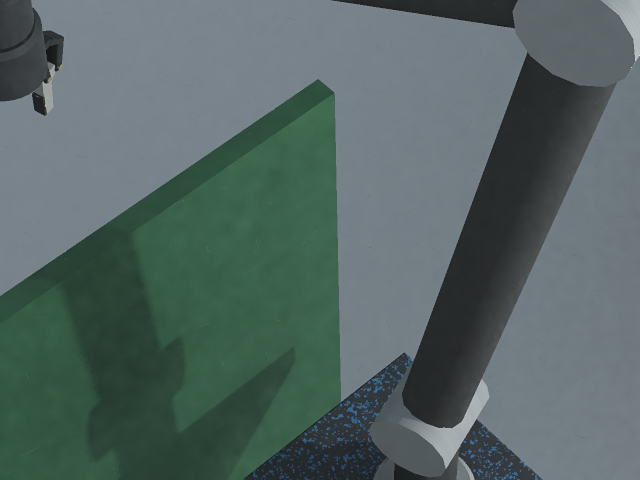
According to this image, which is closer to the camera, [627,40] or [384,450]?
[627,40]

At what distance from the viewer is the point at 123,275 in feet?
4.134

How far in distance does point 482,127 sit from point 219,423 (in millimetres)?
1084

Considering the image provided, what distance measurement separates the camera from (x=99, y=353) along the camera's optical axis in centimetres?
130.9

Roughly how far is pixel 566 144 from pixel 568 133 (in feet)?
0.037

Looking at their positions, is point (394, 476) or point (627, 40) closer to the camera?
point (627, 40)

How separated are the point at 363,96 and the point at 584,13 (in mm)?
1770

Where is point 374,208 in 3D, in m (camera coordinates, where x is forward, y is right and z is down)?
(2.423, 0.081, -0.047)

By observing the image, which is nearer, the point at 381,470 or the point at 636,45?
the point at 636,45

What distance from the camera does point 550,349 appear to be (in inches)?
89.52

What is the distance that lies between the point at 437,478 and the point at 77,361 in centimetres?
30.1

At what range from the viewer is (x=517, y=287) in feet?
3.410

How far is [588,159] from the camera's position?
8.098ft

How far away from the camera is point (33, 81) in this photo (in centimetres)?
118.9

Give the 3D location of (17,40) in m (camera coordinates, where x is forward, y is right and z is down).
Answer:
(1.153, -0.214, -0.141)

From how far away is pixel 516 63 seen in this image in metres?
2.584

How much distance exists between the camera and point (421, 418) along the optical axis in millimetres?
1209

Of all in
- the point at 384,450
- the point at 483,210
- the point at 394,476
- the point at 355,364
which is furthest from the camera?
the point at 355,364

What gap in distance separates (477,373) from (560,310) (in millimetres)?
1191

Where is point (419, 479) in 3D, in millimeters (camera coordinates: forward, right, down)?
(1288, 79, 190)

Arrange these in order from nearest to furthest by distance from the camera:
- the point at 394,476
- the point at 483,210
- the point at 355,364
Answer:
the point at 483,210
the point at 394,476
the point at 355,364

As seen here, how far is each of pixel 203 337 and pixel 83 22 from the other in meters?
1.348

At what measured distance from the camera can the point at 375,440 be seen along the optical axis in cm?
125.2
